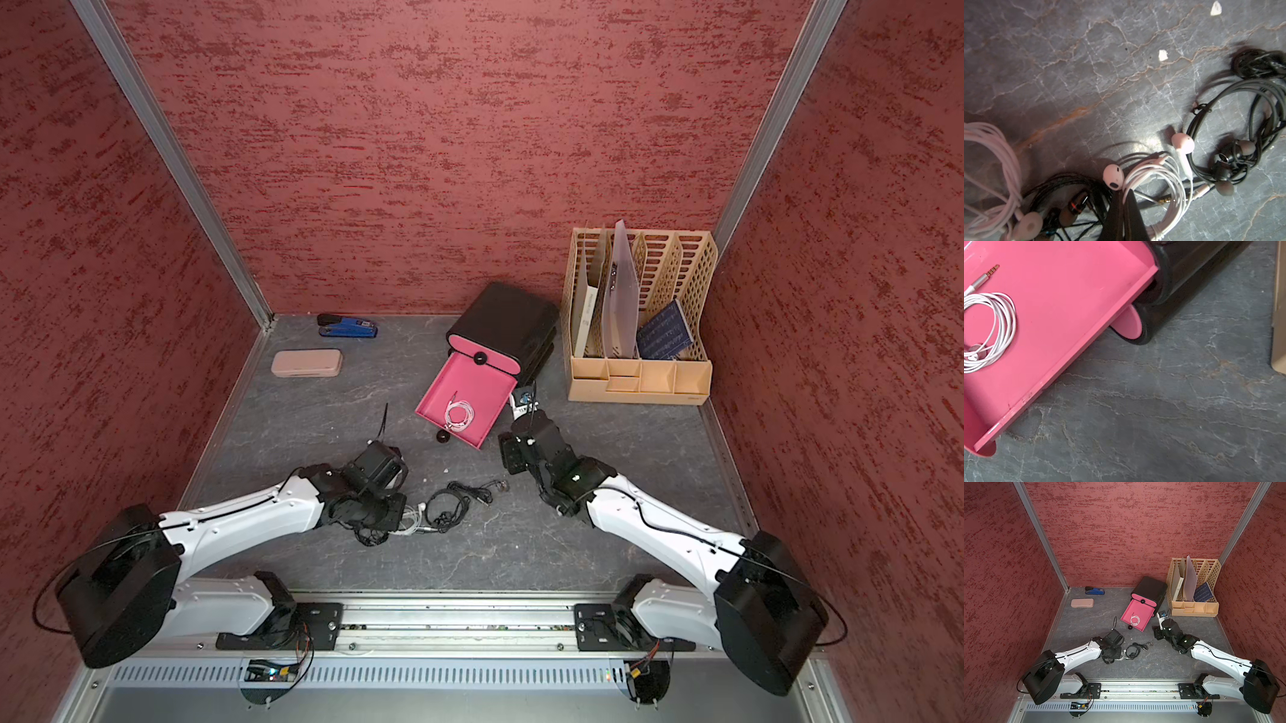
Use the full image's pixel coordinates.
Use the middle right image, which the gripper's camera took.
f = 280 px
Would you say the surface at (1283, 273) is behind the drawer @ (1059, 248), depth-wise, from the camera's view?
Yes

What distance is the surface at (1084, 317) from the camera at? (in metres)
0.224 metres

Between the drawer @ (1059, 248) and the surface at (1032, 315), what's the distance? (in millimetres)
61 millimetres

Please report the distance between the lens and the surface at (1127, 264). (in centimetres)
22.9 centimetres

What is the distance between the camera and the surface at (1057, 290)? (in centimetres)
23.1 centimetres

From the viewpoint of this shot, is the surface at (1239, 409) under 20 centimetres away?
No

